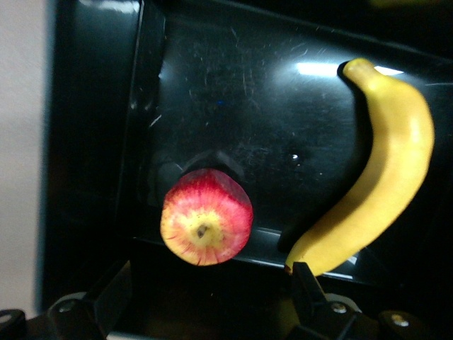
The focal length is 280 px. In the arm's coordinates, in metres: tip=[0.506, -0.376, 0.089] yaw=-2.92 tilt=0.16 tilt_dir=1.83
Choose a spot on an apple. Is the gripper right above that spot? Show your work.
Apple: pixel (207, 219)
Spot straight below the gripper: (213, 251)
Gap right in the image: about -0.004 m
Gap up in the image: about 0.023 m
Image right, in the arm's axes = (cos(yaw), sin(yaw)) = (cos(-2.92), sin(-2.92)) = (-0.976, -0.220)
Image up, in the arm's axes = (-sin(yaw), cos(yaw)) = (0.220, -0.976)
Move = gap right * image right + gap up * image up = -0.004 * (-0.976, -0.220) + 0.023 * (0.220, -0.976) = (0.009, -0.022) m
Target = tip + move = (0.506, -0.376) + (0.009, -0.022) = (0.515, -0.398) m
Length of the move = sqrt(0.009^2 + (-0.022)^2) = 0.024 m
Lined up (within 0.02 m)? 0.024 >= 0.02, so no
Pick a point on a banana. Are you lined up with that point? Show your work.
Banana: pixel (391, 180)
Spot straight below the gripper: (213, 251)
Gap right in the image: about 0.133 m
Gap up in the image: about 0.043 m
Image right, in the arm's axes = (cos(yaw), sin(yaw)) = (cos(-2.92), sin(-2.92)) = (-0.976, -0.220)
Image up, in the arm's axes = (-sin(yaw), cos(yaw)) = (0.220, -0.976)
Move = gap right * image right + gap up * image up = 0.133 * (-0.976, -0.220) + 0.043 * (0.220, -0.976) = (-0.120, -0.071) m
Target = tip + move = (0.506, -0.376) + (-0.120, -0.071) = (0.386, -0.447) m
Length of the move = sqrt((-0.120)^2 + (-0.071)^2) = 0.139 m
Lined up (within 0.02 m)? 0.139 >= 0.02, so no
